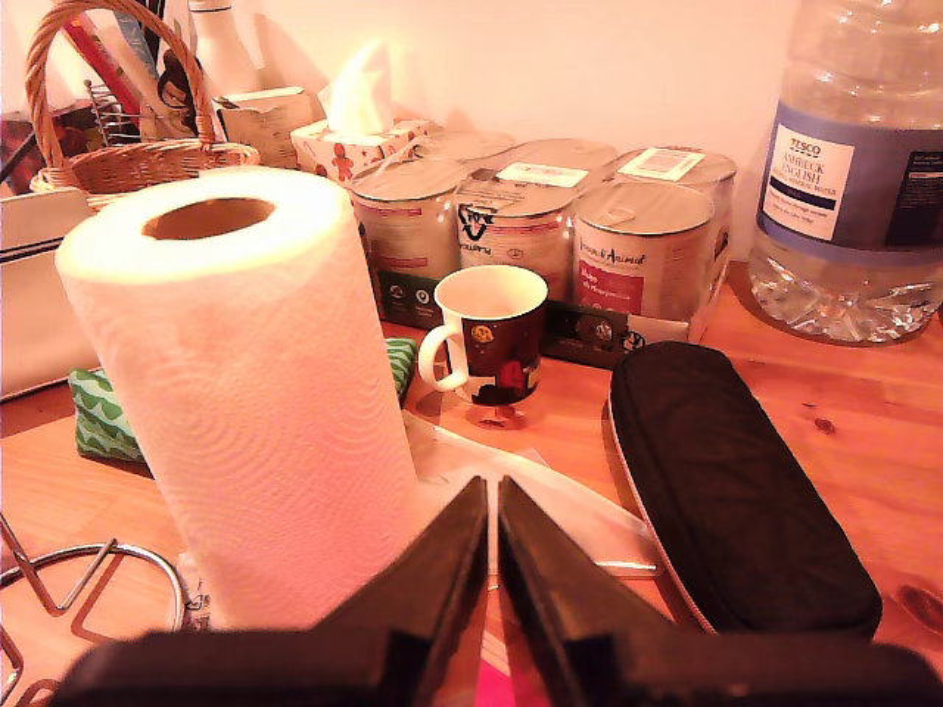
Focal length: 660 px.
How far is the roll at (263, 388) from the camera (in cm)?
25.9
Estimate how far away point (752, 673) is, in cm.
5.3
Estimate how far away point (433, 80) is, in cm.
70.4
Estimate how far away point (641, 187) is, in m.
0.532
